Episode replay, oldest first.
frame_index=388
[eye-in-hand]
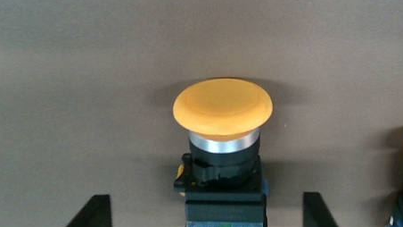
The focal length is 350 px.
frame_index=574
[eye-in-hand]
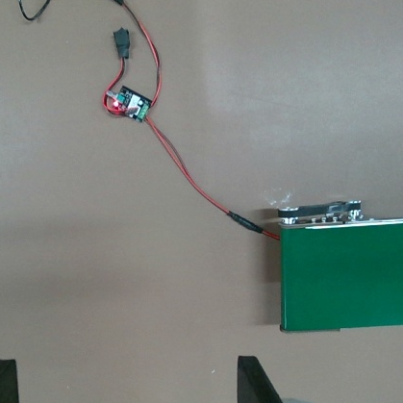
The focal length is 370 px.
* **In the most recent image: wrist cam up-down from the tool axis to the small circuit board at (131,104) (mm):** up 204
